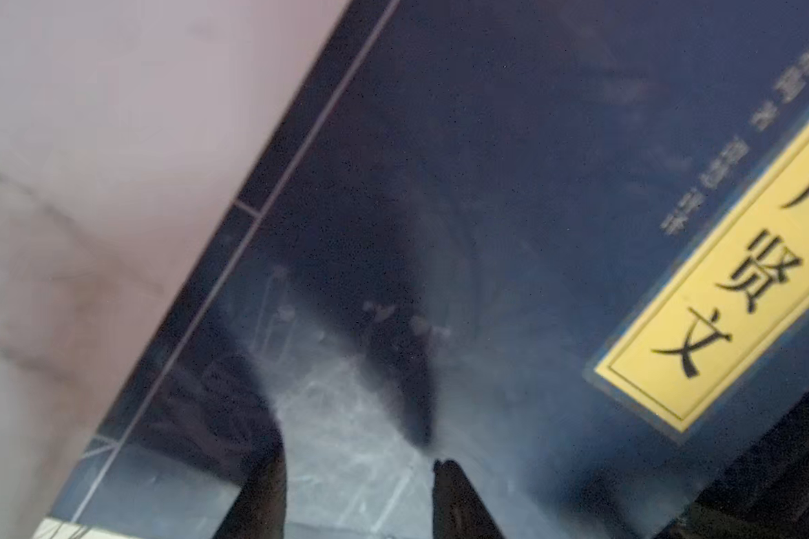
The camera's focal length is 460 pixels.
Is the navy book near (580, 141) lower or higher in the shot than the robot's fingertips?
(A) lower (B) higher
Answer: B
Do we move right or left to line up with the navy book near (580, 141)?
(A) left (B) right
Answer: B
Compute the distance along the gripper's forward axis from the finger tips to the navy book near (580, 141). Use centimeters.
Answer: 1.3 centimeters
